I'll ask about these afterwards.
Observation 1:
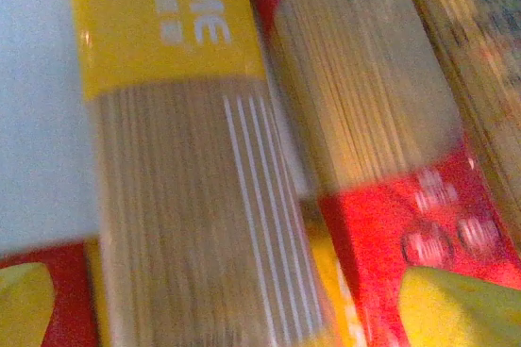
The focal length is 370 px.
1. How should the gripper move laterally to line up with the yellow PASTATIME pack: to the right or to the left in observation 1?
left
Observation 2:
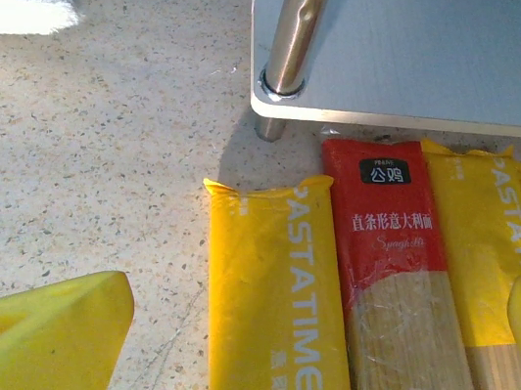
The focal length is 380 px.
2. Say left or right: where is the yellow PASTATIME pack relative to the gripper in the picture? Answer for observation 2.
right
